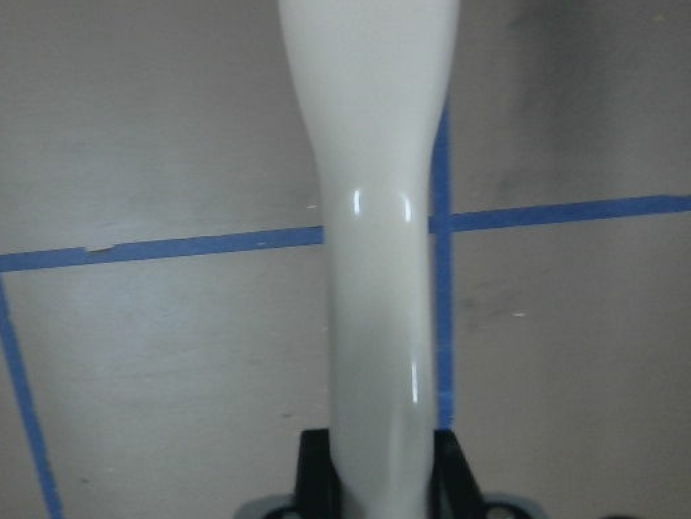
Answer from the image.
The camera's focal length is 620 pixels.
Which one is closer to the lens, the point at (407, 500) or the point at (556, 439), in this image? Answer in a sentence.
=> The point at (407, 500) is in front.
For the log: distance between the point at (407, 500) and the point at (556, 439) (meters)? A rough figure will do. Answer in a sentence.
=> My estimate is 0.27 m.
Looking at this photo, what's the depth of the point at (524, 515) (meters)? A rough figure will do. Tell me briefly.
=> 0.12 m.
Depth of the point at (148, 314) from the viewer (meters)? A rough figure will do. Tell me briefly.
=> Depth: 0.34 m.
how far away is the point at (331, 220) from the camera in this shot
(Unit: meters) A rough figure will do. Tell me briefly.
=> Estimated at 0.14 m.
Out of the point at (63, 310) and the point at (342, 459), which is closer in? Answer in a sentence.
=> That's the point at (342, 459).
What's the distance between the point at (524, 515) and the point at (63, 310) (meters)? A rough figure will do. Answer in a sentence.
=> My estimate is 0.29 m.
